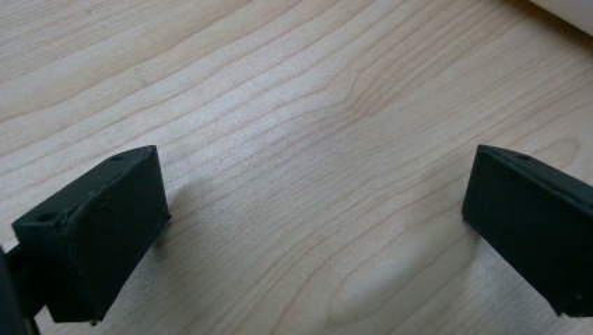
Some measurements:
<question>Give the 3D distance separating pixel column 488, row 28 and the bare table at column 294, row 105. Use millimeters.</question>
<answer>Roughly 92 mm in a straight line.</answer>
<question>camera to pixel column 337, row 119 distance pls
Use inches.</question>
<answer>Somewhere near 4.3 in.</answer>
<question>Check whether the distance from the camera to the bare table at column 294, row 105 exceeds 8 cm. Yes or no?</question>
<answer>yes</answer>
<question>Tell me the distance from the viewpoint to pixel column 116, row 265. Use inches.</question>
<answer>2.6 in, roughly.</answer>
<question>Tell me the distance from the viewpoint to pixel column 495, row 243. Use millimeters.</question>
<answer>Pixel column 495, row 243 sits about 76 mm away.</answer>
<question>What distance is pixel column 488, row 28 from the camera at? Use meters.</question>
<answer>0.129 m or so.</answer>
